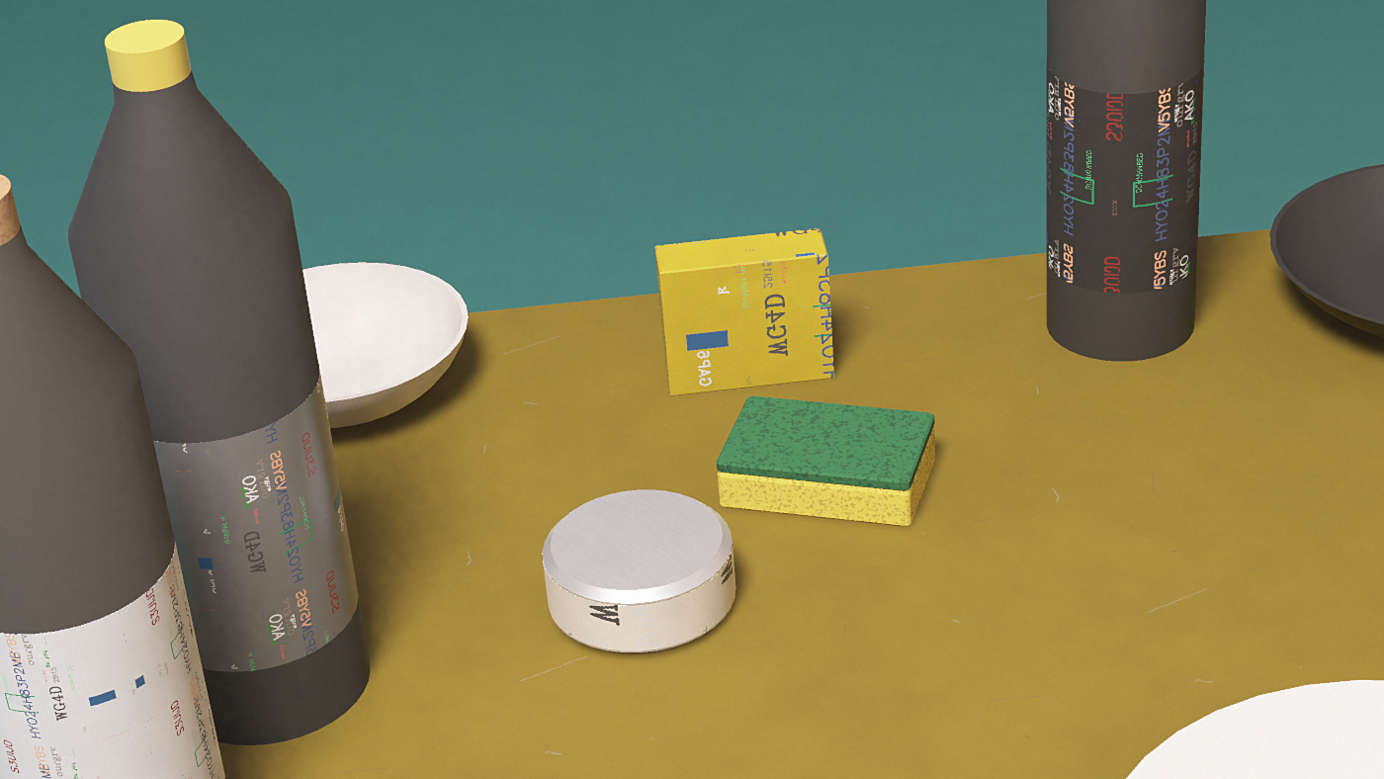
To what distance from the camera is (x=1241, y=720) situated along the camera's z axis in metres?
1.08

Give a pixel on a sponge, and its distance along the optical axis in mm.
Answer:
(826, 461), 1242 mm

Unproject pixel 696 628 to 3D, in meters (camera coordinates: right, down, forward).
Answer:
(0.002, 0.105, 1.169)

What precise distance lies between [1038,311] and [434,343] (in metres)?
0.32

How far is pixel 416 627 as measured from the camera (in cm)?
119.9

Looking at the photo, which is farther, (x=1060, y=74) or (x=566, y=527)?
(x=1060, y=74)

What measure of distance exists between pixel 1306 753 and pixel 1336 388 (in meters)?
0.29

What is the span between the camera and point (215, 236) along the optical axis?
3.334 ft

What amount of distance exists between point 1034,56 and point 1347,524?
74.32 inches

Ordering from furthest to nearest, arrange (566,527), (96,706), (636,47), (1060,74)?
(636,47), (1060,74), (566,527), (96,706)

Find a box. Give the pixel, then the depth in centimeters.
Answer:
(745, 311), 132.7 centimeters

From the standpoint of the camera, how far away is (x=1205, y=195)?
2743 millimetres

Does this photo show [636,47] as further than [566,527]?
Yes

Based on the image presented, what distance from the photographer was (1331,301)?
136.2cm

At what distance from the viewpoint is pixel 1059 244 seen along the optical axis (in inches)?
52.52

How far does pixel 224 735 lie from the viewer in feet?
3.73

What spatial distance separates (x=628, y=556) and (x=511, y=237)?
1.62 meters

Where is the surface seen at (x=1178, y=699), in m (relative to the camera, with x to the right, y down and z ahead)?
(0.205, 0.130, 1.119)

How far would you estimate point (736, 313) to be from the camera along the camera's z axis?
132.7cm
